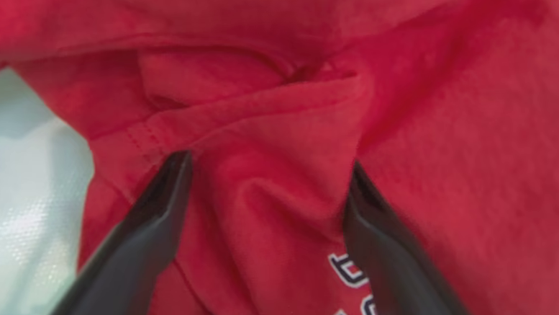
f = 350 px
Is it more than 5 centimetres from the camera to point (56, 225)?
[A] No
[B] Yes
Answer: [B] Yes
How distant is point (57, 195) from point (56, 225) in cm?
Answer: 0.9 centimetres
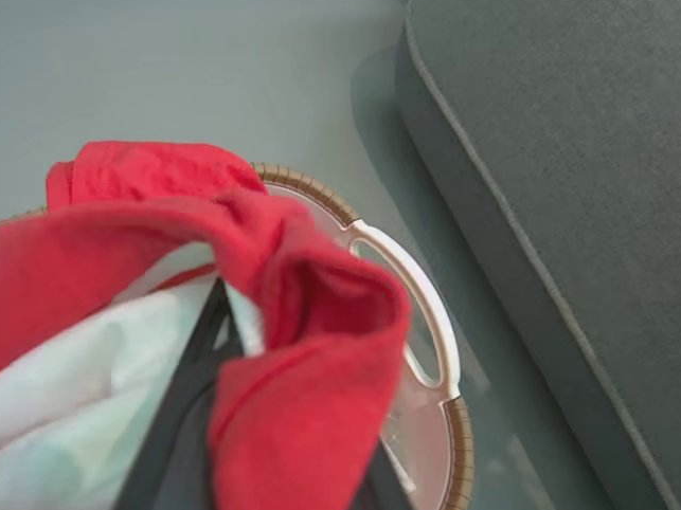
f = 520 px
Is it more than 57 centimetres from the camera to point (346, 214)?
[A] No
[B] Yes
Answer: [A] No
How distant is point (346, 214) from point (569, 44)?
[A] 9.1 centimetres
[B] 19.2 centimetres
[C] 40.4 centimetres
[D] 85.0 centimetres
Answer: [B] 19.2 centimetres
